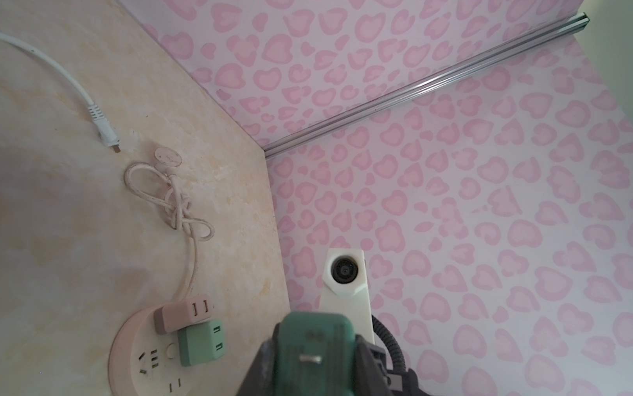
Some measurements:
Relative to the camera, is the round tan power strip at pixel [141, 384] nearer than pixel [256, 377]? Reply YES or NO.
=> NO
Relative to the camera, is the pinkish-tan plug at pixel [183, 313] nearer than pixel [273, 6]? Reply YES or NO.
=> YES
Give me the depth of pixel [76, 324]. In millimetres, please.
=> 236
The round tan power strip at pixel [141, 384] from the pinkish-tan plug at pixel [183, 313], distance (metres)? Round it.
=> 0.07
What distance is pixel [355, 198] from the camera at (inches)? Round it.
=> 31
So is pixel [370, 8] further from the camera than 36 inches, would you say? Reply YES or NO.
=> NO
